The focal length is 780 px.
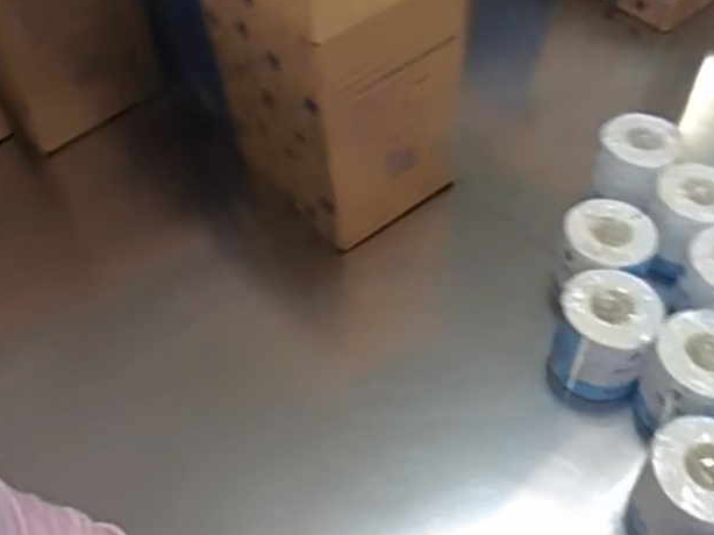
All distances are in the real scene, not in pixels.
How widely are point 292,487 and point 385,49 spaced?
49.7cm

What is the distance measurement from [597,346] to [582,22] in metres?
0.76

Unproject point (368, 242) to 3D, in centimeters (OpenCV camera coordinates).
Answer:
(1.4, -3.2, 100.9)

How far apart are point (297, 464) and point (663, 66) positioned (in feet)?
3.02

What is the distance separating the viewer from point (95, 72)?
1116 mm

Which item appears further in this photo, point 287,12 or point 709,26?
point 709,26

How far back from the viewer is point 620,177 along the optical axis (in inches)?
37.92

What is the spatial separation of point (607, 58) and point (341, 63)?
69.5 centimetres

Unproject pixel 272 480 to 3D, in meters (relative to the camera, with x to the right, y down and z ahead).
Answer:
(-0.097, 0.246, 0.920)

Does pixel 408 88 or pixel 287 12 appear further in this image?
pixel 408 88

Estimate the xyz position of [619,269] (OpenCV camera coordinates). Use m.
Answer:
(0.280, 0.002, 0.830)

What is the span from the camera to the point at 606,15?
1.32 meters

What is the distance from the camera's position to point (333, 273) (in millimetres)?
1001

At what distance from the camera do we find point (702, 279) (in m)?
0.83

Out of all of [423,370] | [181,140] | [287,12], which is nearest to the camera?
[287,12]

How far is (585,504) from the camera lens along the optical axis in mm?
790

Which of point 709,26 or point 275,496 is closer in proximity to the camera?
point 275,496

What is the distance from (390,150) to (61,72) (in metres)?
0.47

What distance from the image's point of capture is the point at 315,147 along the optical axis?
907 millimetres

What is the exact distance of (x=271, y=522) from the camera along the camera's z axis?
2.905 ft

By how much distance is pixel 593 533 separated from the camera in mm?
779

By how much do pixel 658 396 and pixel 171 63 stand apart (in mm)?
766

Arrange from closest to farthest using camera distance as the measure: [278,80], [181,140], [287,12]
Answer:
[287,12]
[278,80]
[181,140]
